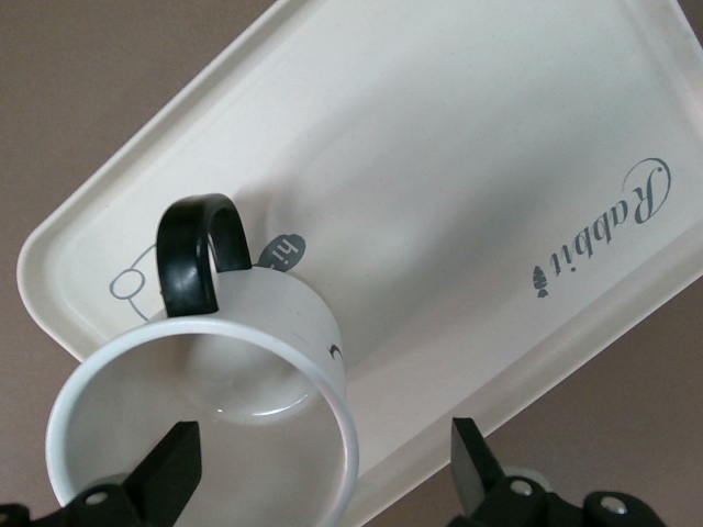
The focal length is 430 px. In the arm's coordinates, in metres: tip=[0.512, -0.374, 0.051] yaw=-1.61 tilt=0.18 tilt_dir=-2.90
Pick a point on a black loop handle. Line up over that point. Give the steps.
Black loop handle: at (196, 222)
Going straight down, the gripper lands at: (328, 428)
Offset right in the image ≈ -0.038 m
Offset up in the image ≈ 0.083 m
Image right, in the arm's axes = (cos(yaw), sin(yaw)) = (cos(-1.61), sin(-1.61)) = (-0.039, -0.999)
Image up, in the arm's axes = (-sin(yaw), cos(yaw)) = (0.999, -0.039)
Move = offset right × image right + offset up × image up = -0.038 × (-0.039, -0.999) + 0.083 × (0.999, -0.039) = (0.084, 0.035) m
Goal = tip + move = (0.512, -0.374) + (0.084, 0.035) = (0.596, -0.339) m
Length of the move = √(0.084² + 0.035²) = 0.091 m
Lined up before the move (within 0.02 m)? 0.091 ≥ 0.02, so no
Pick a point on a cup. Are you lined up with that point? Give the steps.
Cup: at (240, 356)
Going straight down, the gripper lands at: (328, 428)
Offset right in the image ≈ -0.043 m
Offset up in the image ≈ 0.006 m
Image right, in the arm's axes = (cos(yaw), sin(yaw)) = (cos(-1.61), sin(-1.61)) = (-0.039, -0.999)
Image up, in the arm's axes = (-sin(yaw), cos(yaw)) = (0.999, -0.039)
Move = offset right × image right + offset up × image up = -0.043 × (-0.039, -0.999) + 0.006 × (0.999, -0.039) = (0.008, 0.043) m
Goal = tip + move = (0.512, -0.374) + (0.008, 0.043) = (0.520, -0.331) m
Length of the move = √(0.008² + 0.043²) = 0.044 m
Lined up (within 0.02 m)? 0.044 ≥ 0.02, so no
